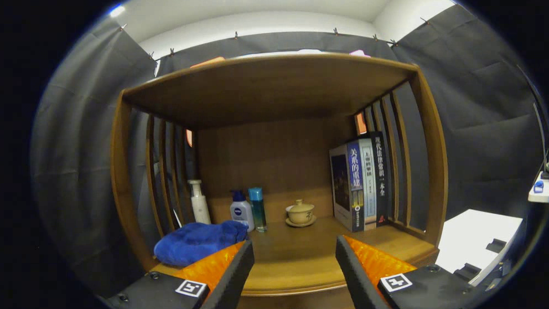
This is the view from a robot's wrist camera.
Operator: Tell me the distance from the viewpoint to the white bottle at column 199, row 201. (Unit: m)
Robot: about 0.476 meters
Operator: How far away from the viewer does the wooden bench at column 293, row 263 sit, in m?
Robot: about 0.275 meters
Operator: From the camera, how far is the lidded cup at column 300, row 212, in m?
Robot: about 0.465 meters
Operator: Pick the nearer of pixel column 416, row 139 and the blue towel at column 201, row 241.
Robot: the blue towel at column 201, row 241
Operator: Which of the blue-capped bottle at column 241, row 209 or pixel column 234, row 239 is the shorter distance from the camera?
Robot: pixel column 234, row 239
Operator: what is the distance from camera to pixel column 380, row 203 minus the distance to pixel column 275, row 268
(Unit: m)
Robot: about 0.109 meters
Operator: Does pixel column 369, row 67 sit beyond the 0.1 meters mark from the camera? Write 1 for yes and 0 for no.
Robot: 1
